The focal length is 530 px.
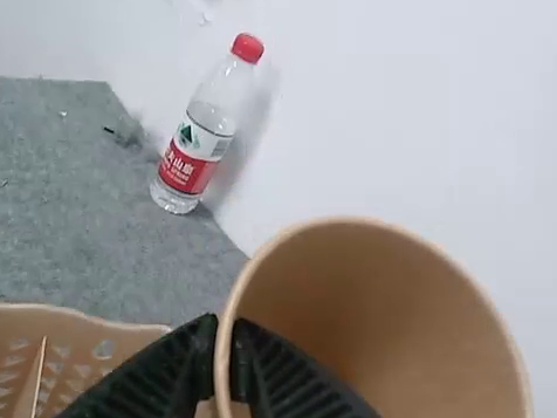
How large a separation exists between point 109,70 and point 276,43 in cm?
27.3

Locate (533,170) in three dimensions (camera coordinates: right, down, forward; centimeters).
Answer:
(21.1, -3.2, 45.7)

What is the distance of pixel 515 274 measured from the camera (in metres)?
0.479

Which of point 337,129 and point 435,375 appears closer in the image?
point 435,375

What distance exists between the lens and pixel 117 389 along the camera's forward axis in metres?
0.095

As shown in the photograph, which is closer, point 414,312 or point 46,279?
point 414,312

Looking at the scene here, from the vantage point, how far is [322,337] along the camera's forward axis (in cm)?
20.5

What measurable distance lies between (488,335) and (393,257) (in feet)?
0.118

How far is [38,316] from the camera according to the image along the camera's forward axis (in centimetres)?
30.2

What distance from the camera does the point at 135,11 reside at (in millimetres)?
673

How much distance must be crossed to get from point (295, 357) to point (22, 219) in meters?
0.480

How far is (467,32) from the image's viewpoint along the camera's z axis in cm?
46.8

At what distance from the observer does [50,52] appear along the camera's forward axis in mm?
781

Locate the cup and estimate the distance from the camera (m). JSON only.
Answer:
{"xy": [382, 341], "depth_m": 0.191}

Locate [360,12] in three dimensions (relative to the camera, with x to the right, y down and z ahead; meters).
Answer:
(0.078, -0.187, 0.515)

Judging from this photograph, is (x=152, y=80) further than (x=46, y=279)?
Yes

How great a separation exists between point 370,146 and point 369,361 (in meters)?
0.363

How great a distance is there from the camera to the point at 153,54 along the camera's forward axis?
2.196 feet
